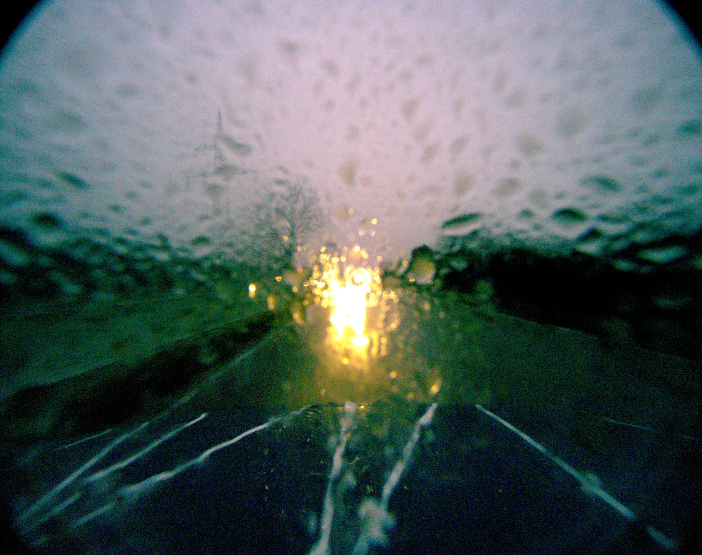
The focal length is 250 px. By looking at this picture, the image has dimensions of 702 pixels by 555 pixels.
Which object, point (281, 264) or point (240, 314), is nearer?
point (281, 264)

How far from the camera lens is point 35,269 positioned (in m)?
78.7

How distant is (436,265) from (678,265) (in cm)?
2150

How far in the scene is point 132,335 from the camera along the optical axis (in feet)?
75.2

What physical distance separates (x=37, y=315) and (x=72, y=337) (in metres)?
29.2

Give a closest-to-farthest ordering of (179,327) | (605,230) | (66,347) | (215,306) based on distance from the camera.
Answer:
(605,230)
(66,347)
(179,327)
(215,306)

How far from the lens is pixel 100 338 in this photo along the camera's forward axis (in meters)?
22.2

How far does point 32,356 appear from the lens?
657 inches

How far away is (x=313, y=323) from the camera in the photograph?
9.23 meters

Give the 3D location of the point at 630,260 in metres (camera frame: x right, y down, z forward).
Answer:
(11.85, -0.86, 10.51)

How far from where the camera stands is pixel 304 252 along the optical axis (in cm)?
3050

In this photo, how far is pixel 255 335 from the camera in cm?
736

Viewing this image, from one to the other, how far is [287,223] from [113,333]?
796 inches

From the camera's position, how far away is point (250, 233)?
75.1 feet

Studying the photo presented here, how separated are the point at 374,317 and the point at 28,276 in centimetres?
12215

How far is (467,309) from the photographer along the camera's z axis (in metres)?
11.7

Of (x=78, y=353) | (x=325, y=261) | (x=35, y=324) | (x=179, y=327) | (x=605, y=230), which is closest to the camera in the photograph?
(x=605, y=230)

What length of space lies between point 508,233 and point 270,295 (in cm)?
6465

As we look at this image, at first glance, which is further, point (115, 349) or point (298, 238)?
point (298, 238)

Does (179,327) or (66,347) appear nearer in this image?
(66,347)

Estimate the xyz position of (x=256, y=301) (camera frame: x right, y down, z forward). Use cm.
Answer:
(-2186, 477, 5636)

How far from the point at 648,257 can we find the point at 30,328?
175 feet

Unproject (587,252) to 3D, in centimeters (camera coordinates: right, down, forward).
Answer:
(1124, -131, 1178)
